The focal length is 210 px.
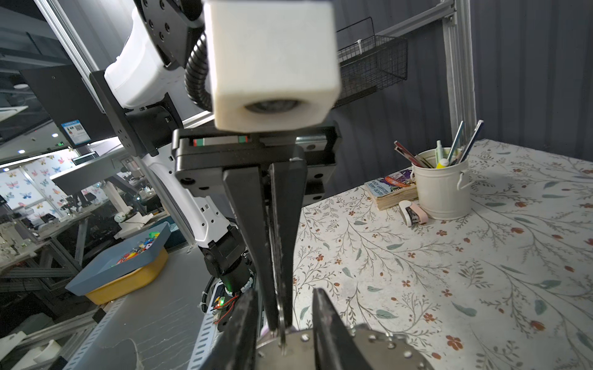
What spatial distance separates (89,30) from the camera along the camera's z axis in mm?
579

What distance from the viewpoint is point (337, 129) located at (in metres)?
0.132

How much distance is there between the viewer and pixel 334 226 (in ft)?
1.821

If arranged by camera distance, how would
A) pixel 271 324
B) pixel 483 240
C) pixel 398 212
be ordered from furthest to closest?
pixel 398 212, pixel 483 240, pixel 271 324

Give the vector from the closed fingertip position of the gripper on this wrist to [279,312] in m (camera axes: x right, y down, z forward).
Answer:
(-0.002, 0.011, 0.009)

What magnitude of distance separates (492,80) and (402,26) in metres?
0.287

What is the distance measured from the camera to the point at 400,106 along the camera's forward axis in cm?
67.9

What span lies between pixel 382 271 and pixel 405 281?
4.1cm

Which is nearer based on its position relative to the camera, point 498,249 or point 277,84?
point 277,84

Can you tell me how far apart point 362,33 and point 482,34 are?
314 mm

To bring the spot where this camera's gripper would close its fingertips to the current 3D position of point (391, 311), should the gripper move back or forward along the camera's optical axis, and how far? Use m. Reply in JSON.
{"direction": "forward", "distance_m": 0.228}

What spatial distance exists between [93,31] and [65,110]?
257mm

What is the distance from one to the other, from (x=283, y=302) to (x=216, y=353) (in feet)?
0.159

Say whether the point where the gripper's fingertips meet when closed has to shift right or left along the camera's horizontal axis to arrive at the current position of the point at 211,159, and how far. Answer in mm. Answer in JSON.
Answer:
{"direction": "left", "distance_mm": 38}

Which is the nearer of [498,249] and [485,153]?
[498,249]

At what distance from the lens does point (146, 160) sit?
37.0cm

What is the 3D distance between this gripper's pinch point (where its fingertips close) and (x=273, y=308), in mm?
14

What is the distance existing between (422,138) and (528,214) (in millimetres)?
395

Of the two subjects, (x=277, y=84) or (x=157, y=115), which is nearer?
(x=277, y=84)

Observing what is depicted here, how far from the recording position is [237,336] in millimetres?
66

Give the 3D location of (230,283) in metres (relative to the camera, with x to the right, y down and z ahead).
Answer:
(-0.119, 0.211, 0.453)

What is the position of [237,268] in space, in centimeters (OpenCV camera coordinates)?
(-10.6, 18.1, 45.4)

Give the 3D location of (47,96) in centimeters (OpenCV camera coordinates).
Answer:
(-72.2, -23.9, 62.9)

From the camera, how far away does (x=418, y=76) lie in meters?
0.651

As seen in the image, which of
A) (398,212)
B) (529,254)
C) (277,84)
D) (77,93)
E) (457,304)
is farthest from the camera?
(77,93)

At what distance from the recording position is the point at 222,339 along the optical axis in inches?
2.58

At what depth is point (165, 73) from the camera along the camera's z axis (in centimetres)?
23.8
